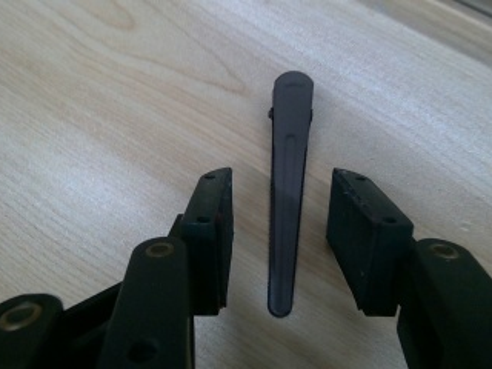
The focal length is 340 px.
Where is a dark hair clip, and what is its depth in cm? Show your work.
Position in the image: (288, 185)
Endpoints: (289, 312), (291, 71)
Size in the image = √((291 − 289)² + (312 − 71)²) = 241 px
True size ≈ 7.8 cm
Distance from the camera = focal length × true size / size in the image = 340 × 7.8 / 241 = 11.0 cm
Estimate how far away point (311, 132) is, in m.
0.115
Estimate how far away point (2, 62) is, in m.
0.127
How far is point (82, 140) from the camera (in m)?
0.122
